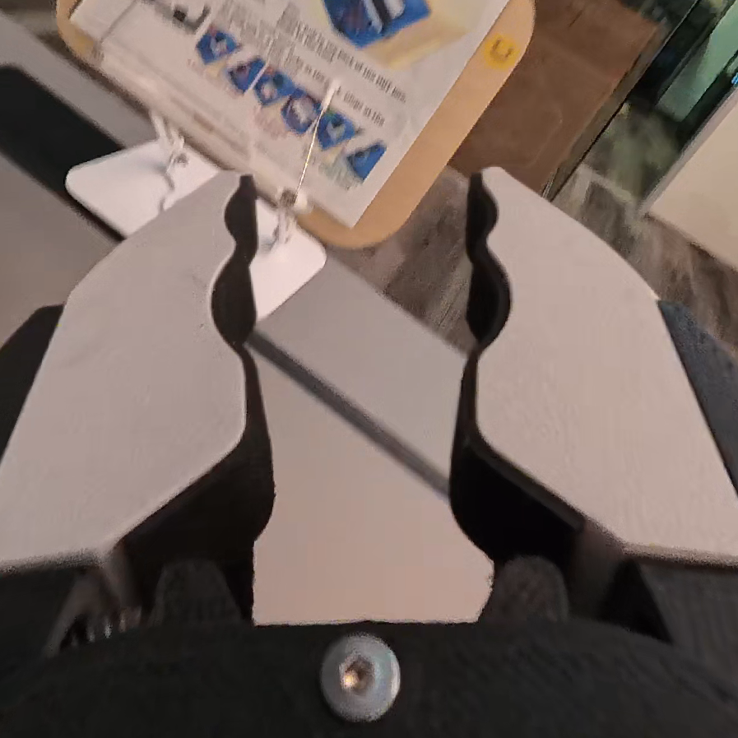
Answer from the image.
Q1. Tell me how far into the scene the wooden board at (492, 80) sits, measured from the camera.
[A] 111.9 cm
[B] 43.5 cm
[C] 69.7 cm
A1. [B]

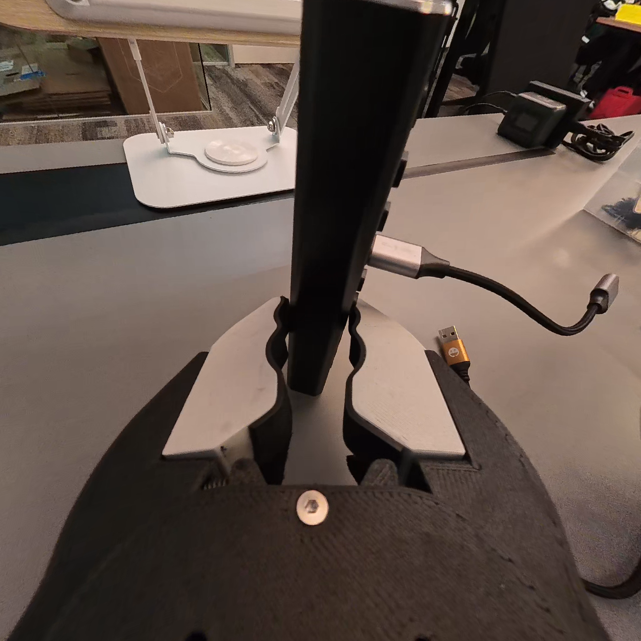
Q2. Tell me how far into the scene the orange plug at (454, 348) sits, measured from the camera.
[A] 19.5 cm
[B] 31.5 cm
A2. [A]

